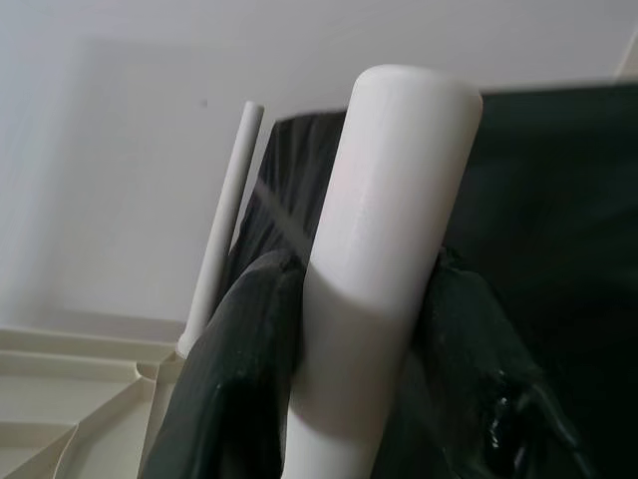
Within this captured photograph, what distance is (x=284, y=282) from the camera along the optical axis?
7.5 cm

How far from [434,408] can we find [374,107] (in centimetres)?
5.5

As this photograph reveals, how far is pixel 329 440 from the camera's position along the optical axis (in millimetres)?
80

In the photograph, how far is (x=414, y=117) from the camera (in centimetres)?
7.5

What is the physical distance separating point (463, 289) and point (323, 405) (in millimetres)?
35

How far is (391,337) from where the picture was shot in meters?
0.079

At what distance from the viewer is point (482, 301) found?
2.71 inches

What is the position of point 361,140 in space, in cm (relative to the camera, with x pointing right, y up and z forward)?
(0.8, 1.8, 7.8)

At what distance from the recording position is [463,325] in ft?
0.218

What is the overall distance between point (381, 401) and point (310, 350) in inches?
0.68

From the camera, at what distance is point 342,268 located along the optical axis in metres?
0.078

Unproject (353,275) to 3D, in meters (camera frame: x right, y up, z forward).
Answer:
(0.006, -0.008, 0.078)

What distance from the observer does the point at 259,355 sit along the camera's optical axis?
0.198 ft

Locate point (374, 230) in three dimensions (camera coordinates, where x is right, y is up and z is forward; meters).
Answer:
(0.010, 0.000, 0.077)

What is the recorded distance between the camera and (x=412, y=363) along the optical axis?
86mm

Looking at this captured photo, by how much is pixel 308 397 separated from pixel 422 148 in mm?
53

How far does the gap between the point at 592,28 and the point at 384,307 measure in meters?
0.997
